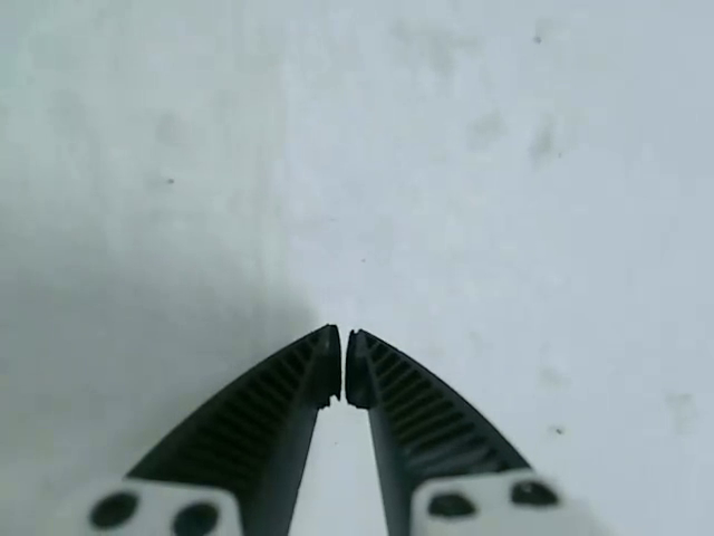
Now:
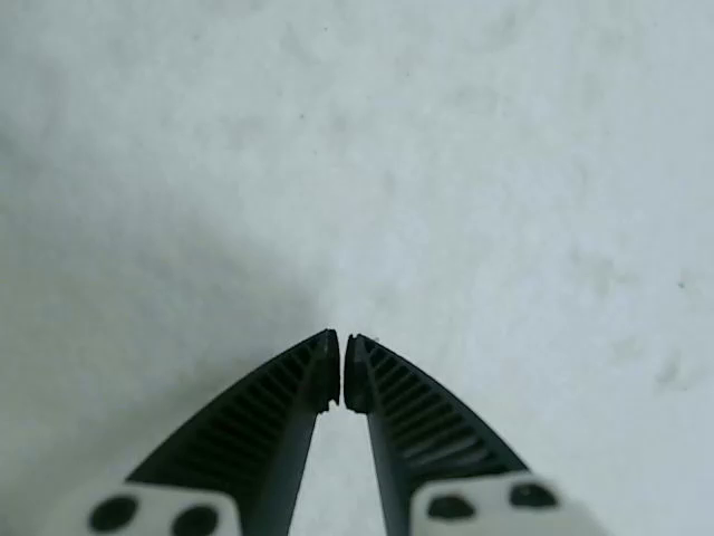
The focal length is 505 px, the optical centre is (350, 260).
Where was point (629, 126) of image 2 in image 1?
out of view
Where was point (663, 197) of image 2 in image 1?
out of view
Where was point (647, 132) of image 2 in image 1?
out of view
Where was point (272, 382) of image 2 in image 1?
on the gripper
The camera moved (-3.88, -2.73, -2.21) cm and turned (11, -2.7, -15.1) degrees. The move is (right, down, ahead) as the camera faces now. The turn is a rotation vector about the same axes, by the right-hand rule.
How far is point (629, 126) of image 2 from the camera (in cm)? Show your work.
Match in image 1: out of view, so can't triangulate
Estimated depth ≈ 17.0 cm
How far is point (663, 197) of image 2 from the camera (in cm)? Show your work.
Match in image 1: out of view, so can't triangulate
Estimated depth ≈ 17.7 cm
